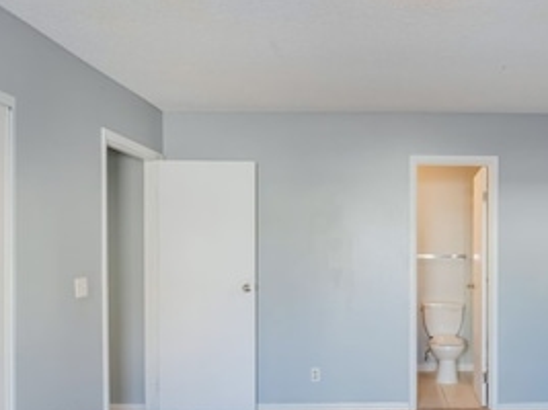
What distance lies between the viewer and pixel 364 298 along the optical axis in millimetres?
3693

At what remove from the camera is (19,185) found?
2811mm

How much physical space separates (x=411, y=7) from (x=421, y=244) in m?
3.28

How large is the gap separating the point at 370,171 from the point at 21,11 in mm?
2195

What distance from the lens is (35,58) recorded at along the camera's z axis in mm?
3026

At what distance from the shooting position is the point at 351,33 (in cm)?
259

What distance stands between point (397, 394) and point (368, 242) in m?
1.24

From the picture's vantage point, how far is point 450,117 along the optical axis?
3.70 m

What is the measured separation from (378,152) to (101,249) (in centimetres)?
203

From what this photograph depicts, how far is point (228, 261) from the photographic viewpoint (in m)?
3.90

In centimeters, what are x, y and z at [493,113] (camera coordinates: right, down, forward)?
(175, -73, 360)

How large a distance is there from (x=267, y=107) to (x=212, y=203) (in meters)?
0.85

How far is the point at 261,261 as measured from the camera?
3.93 metres

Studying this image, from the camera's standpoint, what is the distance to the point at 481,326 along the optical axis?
3.66 metres

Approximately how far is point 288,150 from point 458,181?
2.17 m

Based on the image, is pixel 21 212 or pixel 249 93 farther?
pixel 249 93

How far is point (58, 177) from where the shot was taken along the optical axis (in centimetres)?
308

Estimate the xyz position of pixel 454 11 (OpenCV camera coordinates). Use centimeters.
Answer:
(86, -89, 224)

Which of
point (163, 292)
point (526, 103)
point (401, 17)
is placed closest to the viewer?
point (401, 17)

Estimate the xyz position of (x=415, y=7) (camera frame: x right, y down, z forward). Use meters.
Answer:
(0.68, -0.89, 2.25)

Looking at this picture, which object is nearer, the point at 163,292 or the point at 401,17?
the point at 401,17

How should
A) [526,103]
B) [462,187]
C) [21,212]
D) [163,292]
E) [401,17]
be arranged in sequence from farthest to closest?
[462,187] → [163,292] → [526,103] → [21,212] → [401,17]

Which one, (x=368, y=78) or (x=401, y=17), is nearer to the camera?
(x=401, y=17)
